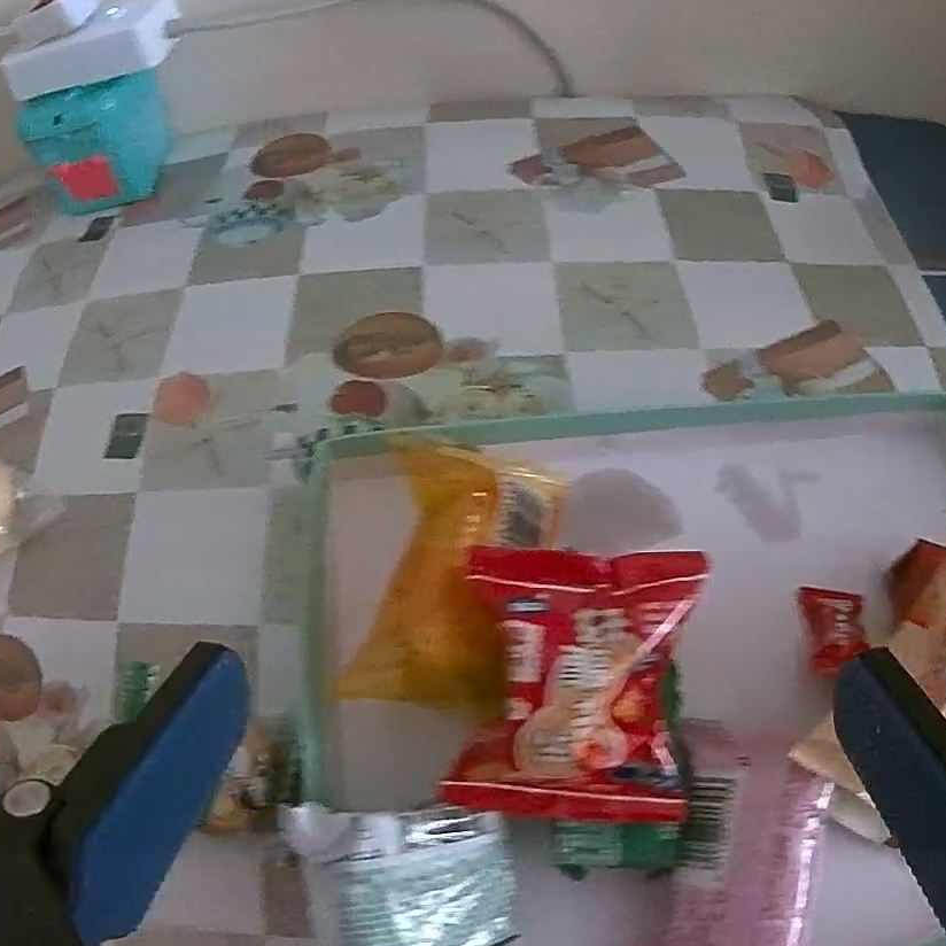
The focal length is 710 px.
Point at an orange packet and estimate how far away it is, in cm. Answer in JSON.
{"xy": [426, 610], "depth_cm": 21.8}
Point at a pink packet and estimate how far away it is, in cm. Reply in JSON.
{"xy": [742, 885], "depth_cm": 17.9}
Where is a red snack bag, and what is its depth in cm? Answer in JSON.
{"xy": [581, 696], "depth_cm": 18.2}
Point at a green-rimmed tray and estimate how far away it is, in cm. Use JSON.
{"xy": [638, 420], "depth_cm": 28.6}
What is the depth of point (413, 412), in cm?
31.0
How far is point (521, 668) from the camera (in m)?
0.18
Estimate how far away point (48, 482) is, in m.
0.28
